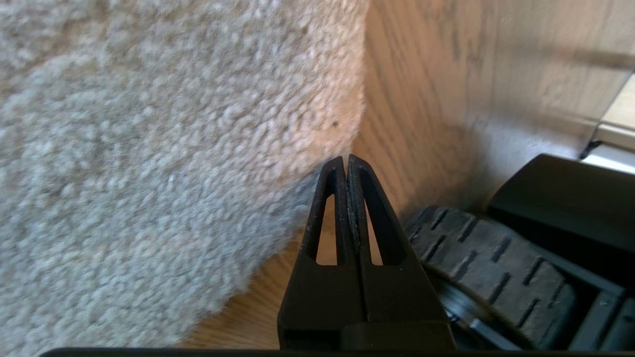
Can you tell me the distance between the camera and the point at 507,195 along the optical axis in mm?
340

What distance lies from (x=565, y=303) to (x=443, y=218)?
0.09 m

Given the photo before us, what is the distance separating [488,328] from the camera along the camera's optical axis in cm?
21.8

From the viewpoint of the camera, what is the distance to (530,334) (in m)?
0.20

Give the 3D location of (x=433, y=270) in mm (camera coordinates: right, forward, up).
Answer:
(80, 224, -61)

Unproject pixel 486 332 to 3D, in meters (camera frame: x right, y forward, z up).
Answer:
(0.115, 0.218, -0.102)

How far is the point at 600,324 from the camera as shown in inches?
7.93

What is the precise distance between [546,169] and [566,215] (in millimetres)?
91

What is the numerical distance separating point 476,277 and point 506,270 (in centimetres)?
2.1

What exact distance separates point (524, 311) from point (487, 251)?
42mm

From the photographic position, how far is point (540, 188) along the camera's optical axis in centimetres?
34.1

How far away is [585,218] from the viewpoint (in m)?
0.29

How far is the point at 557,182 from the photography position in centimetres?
34.6

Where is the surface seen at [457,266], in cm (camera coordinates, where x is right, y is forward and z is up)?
(9.5, 21.9, -5.7)

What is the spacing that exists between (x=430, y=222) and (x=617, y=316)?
0.12 metres

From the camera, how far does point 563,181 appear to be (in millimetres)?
347

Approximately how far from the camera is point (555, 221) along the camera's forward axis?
29.7cm

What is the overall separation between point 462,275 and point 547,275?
56mm
